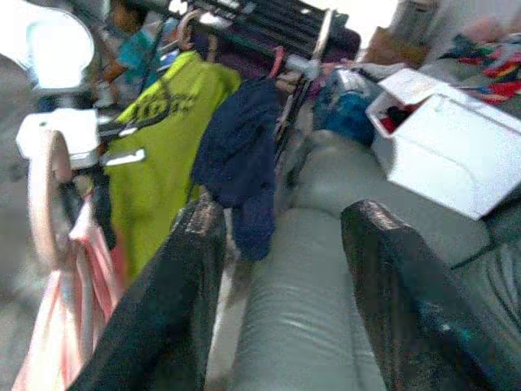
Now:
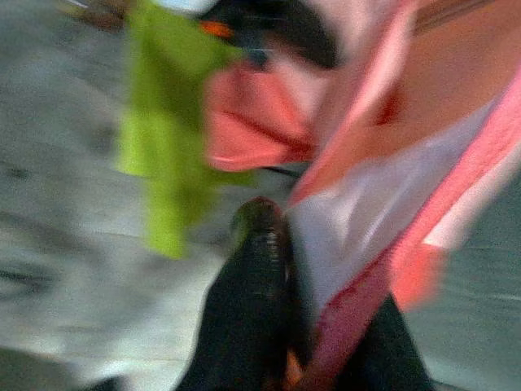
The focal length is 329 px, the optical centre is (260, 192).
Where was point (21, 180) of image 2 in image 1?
out of view
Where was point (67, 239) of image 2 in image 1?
[16, 286]
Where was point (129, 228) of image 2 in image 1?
hidden
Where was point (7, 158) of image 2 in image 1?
out of view
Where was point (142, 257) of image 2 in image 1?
hidden
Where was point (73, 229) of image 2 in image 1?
[24, 277]
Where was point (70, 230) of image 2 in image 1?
[21, 277]
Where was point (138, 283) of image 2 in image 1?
hidden
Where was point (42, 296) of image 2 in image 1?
out of view
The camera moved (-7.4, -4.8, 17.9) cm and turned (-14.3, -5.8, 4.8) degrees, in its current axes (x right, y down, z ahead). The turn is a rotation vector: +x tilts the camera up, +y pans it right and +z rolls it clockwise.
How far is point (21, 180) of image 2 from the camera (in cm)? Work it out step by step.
Same point in image 1: out of view, so can't triangulate
Depth by eye ≈ 89.6 cm
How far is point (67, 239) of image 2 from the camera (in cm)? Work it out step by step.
Same point in image 1: (16, 286)
Lens distortion: small
Corrected for the turn = (16, 286) rotated by (14.3, 5.8, -4.8) degrees = (77, 215)
Shift in y = 215 - 239 = -24 px
Pixels from centre = 215 - 192 = 23 px
Depth = (focal length · move down - pixels from centre · move ahead) / shift = (329 · (-4.8) - 23 · 17.9) / (-24) = (-1579.2 - 411.7) / (-24) = -1990.9 / (-24) = 83.0 cm
